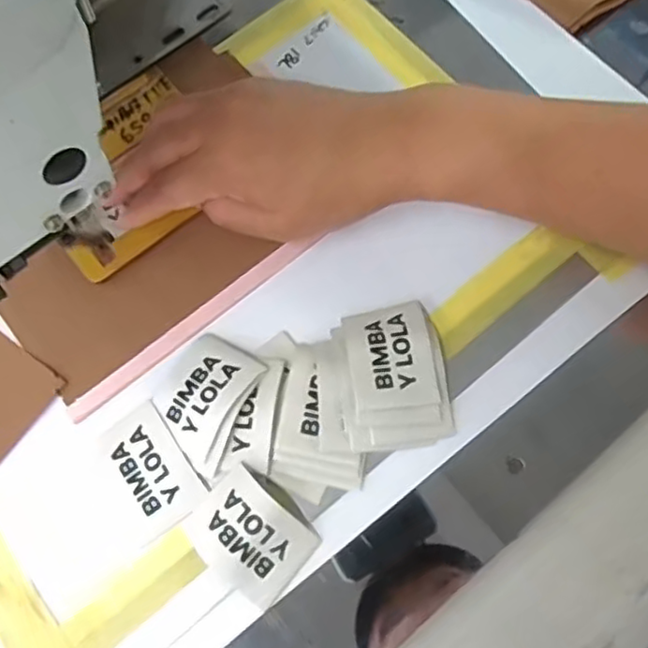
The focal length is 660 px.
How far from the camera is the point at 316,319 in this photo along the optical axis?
0.340m

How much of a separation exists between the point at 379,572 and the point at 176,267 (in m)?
0.401

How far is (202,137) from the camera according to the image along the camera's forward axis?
0.313 m

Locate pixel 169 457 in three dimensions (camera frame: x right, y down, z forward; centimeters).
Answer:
(-7.4, 6.4, 31.5)

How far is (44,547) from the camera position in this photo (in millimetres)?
306

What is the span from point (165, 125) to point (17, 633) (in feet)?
0.815

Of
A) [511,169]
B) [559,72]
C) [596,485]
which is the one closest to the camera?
[511,169]

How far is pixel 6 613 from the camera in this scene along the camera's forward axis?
0.297m

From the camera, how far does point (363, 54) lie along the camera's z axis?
394 millimetres

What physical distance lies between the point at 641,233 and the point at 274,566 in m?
0.222

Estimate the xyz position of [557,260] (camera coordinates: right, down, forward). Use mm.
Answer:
(123, -33, 345)

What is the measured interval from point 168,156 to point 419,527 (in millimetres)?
443

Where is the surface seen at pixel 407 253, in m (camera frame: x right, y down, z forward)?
(0.044, -0.037, 0.345)

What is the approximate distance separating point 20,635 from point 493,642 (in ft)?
0.704

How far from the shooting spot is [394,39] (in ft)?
1.296

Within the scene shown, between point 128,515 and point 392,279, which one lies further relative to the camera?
point 392,279

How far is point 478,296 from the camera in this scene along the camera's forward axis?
34.2 cm

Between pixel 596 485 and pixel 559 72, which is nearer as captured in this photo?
pixel 596 485

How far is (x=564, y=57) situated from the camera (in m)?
0.384

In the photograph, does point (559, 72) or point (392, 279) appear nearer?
point (392, 279)

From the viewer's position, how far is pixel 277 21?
40.4 centimetres

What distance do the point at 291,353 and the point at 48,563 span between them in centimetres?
14.9

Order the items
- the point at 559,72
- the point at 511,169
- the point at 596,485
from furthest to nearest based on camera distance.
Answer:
the point at 559,72, the point at 596,485, the point at 511,169
